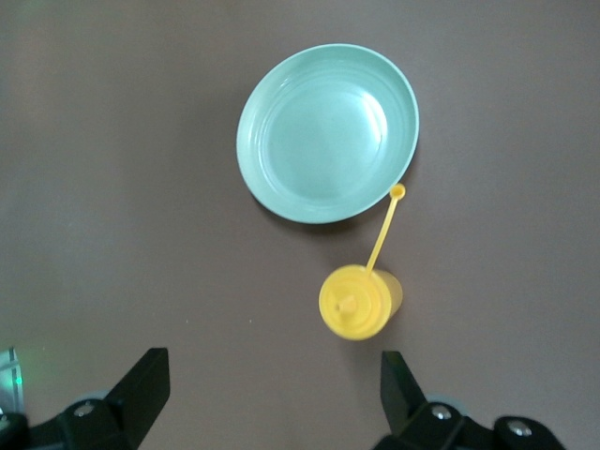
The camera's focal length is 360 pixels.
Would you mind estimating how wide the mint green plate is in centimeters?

roughly 19.8 cm

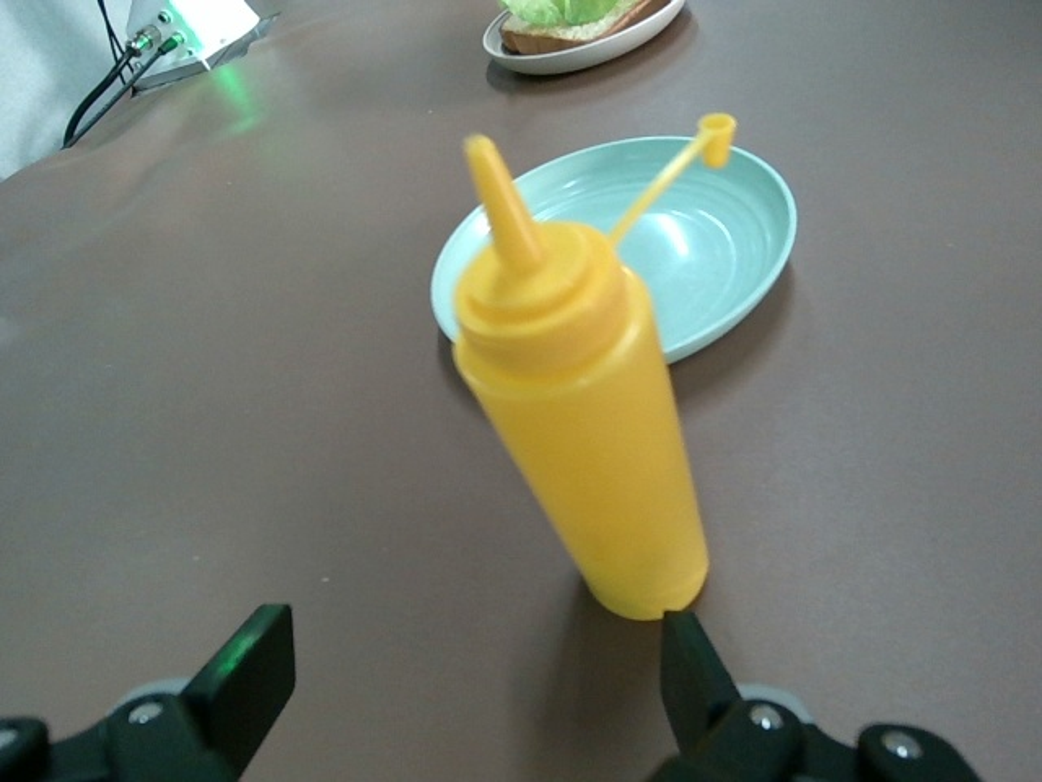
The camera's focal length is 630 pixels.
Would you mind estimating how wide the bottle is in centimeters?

roughly 4.4 cm

